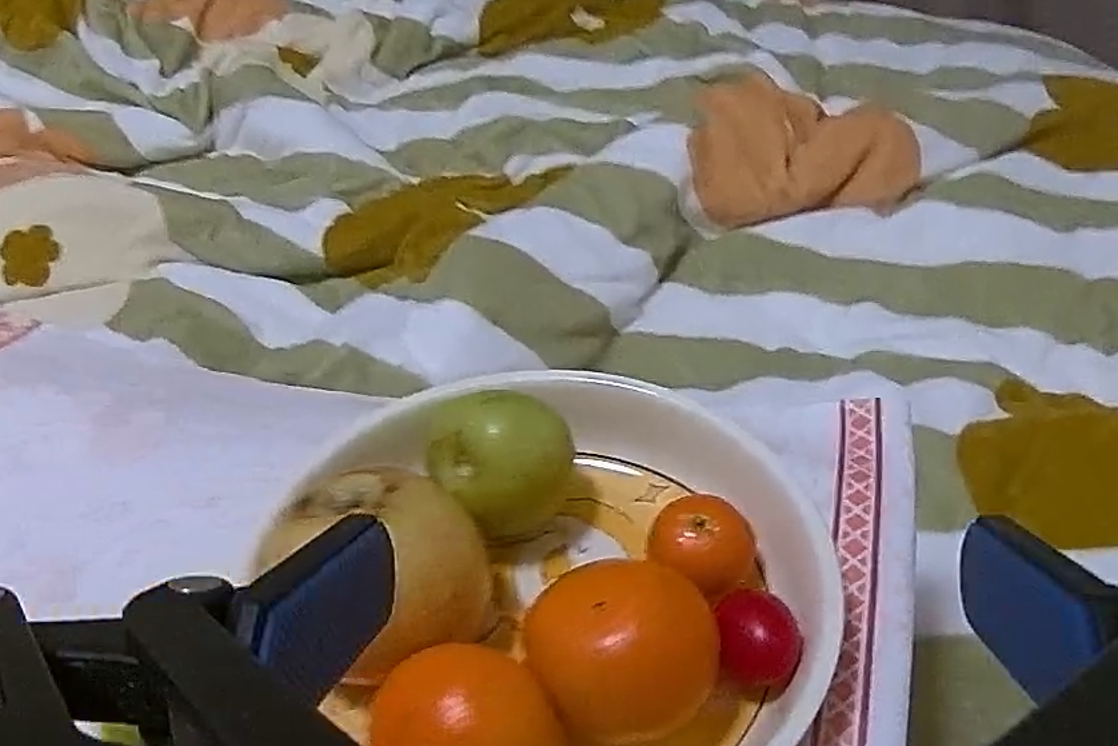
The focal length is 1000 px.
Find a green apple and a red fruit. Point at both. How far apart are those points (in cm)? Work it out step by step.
Green apple: at (496, 450), depth ≈ 33.6 cm
Red fruit: at (763, 642), depth ≈ 29.3 cm
Difference across the image ≈ 10.3 cm
Depth difference = 33.6 - 29.3 = 4.3 cm
Total distance = √(difference across the image² + depth difference²) = √(10.3² + 4.3²) = 11.2 cm
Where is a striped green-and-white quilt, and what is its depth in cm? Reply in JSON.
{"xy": [134, 148], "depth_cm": 95.3}
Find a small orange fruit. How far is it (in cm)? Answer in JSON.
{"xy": [623, 642], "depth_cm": 27.2}
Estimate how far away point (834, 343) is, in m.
0.740
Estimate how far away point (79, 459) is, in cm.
38.7
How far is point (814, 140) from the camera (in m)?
0.912
